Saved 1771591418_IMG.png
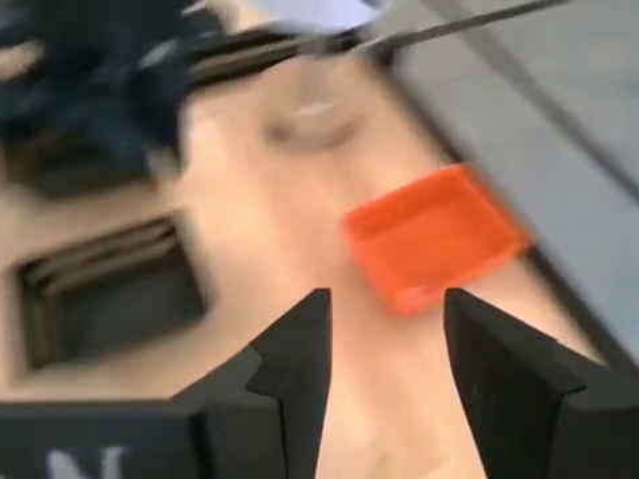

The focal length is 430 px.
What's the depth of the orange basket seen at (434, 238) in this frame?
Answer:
around 48.4 cm
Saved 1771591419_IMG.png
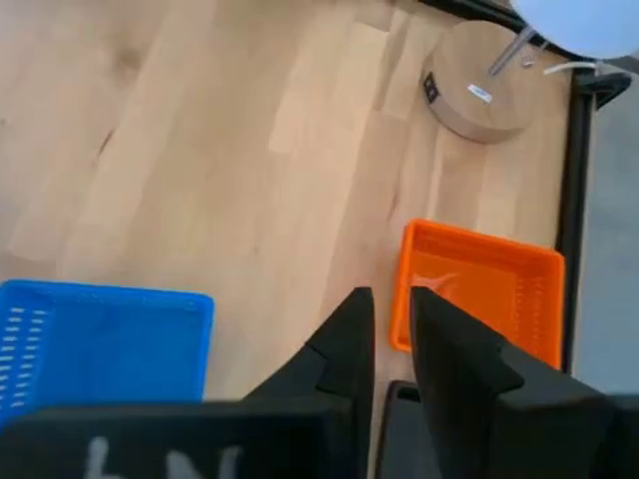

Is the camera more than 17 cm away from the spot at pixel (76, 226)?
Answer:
yes
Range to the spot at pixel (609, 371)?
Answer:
around 123.5 cm
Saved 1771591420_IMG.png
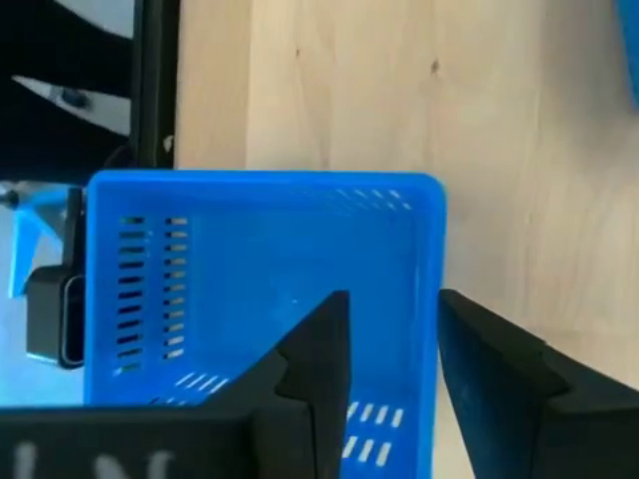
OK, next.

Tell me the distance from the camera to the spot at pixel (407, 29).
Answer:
around 19.7 cm
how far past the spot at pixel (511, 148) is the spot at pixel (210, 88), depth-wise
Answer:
around 5.5 cm
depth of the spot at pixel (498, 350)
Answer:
around 6.9 cm
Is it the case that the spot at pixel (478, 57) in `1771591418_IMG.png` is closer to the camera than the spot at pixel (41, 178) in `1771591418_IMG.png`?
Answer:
no
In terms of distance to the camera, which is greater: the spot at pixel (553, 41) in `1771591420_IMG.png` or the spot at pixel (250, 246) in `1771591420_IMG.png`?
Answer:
the spot at pixel (250, 246) in `1771591420_IMG.png`
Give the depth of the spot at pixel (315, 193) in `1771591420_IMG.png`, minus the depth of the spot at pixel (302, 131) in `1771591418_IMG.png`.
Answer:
-37.0 cm
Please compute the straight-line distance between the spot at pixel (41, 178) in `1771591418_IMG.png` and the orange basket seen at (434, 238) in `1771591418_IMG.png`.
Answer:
around 44.0 cm
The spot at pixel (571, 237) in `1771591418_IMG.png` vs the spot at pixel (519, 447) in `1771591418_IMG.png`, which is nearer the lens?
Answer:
the spot at pixel (519, 447) in `1771591418_IMG.png`
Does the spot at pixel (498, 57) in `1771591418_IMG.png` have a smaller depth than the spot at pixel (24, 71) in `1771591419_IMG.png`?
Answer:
no
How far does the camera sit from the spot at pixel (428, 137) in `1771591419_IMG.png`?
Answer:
around 48.2 cm
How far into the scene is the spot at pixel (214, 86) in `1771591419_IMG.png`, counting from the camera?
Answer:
around 45.7 cm
